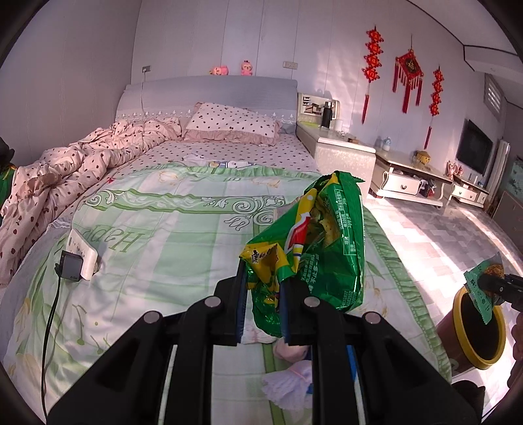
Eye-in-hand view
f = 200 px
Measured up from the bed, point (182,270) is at 0.0 cm.
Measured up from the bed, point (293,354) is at 3.5 cm.
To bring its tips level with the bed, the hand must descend 22.7 cm.
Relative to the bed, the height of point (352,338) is 25.6 cm.
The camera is 32.7 cm above the bed.
